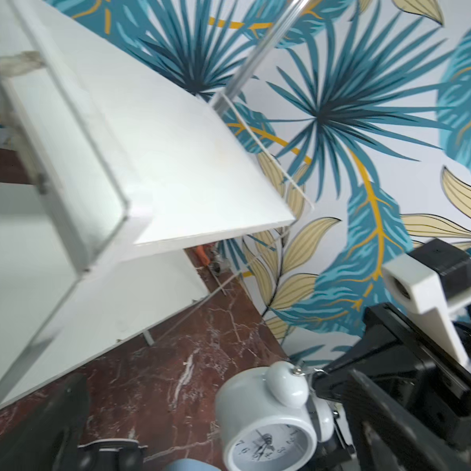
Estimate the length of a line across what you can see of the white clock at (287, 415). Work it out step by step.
Real span ≈ 9.6 cm
Opposite edges: (220, 428), (329, 408)
Apparent span = √((329 - 220)² + (428 - 408)²) = 111 px
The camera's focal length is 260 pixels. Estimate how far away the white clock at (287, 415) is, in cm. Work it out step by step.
Distance = focal length × real span / apparent span = 260 × 9.6 / 111 = 22.5 cm
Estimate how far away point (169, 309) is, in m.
0.339
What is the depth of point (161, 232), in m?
0.121
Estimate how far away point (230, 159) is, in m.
0.283
